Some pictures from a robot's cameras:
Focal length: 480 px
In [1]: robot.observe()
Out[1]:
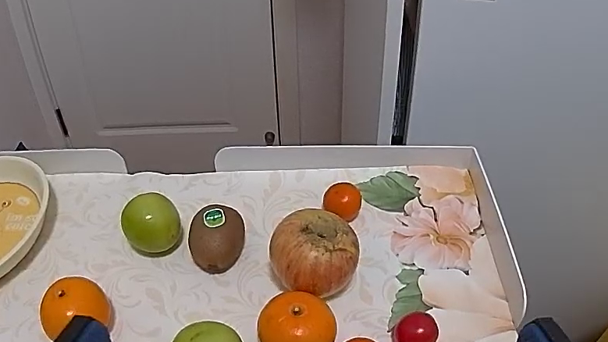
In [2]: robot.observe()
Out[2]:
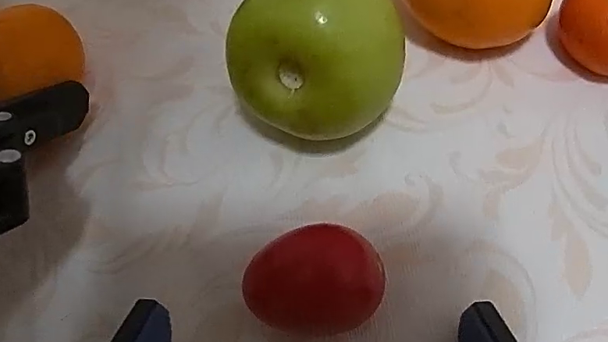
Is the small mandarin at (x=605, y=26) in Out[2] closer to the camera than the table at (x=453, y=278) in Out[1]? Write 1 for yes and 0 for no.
1
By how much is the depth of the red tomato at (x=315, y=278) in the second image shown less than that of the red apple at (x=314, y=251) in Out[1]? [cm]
24.3 cm.
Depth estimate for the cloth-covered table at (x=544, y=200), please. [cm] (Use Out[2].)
13.3 cm.
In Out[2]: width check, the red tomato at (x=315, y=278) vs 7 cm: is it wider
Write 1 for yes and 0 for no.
0
